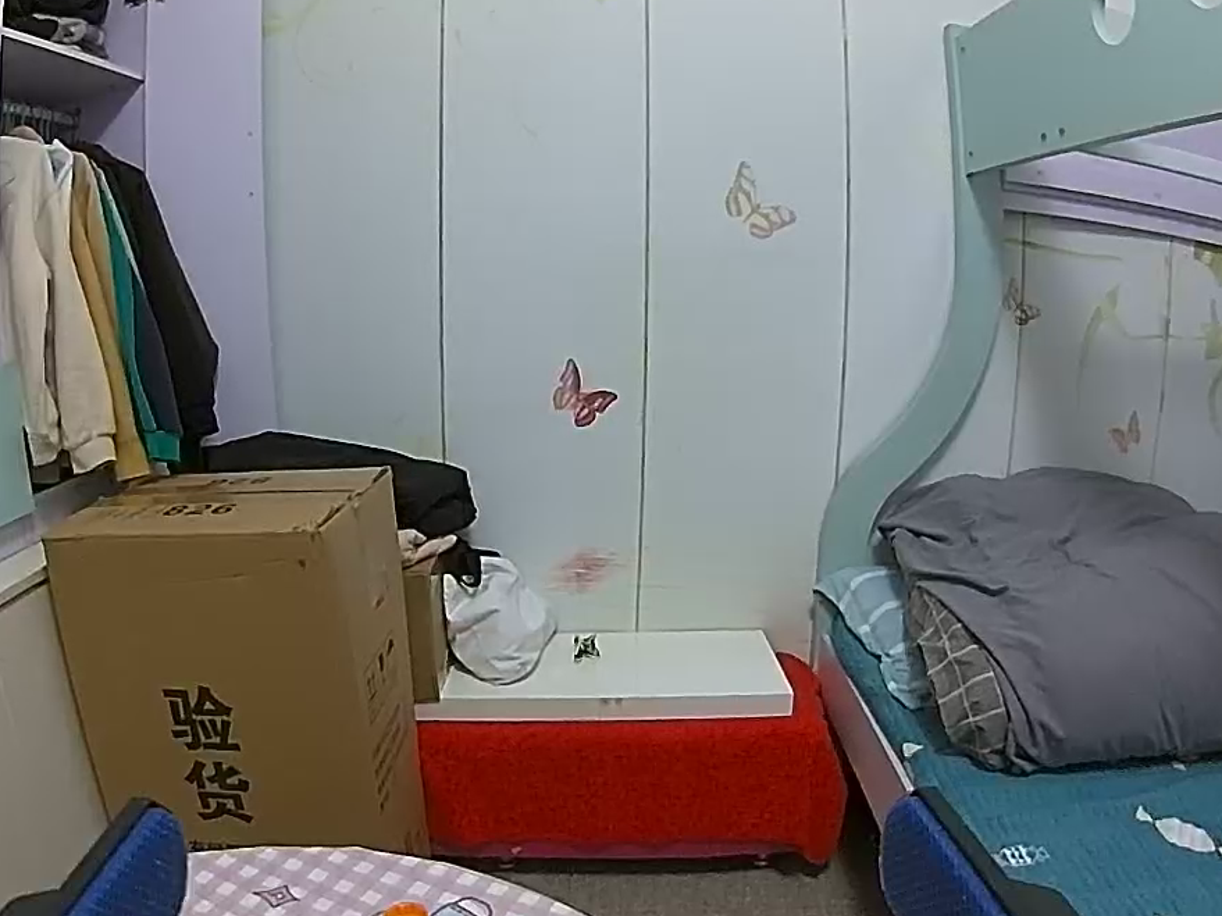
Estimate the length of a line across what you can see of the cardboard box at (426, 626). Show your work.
Real span ≈ 23.3 cm
Edges: (421, 573), (433, 700)
Span in pixels = √((433 - 421)² + (700 - 573)²) = 128 px
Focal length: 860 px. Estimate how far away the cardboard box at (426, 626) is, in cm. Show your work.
Distance = focal length × real span / span in pixels = 860 × 23.3 / 128 = 156.5 cm
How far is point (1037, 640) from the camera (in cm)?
109.1
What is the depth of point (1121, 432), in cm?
157.1
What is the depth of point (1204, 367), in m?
1.496
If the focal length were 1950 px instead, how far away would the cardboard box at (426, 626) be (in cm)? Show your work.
Distance = focal length × real span / span in pixels = 1950 × 23.3 / 128 = 355.0 cm
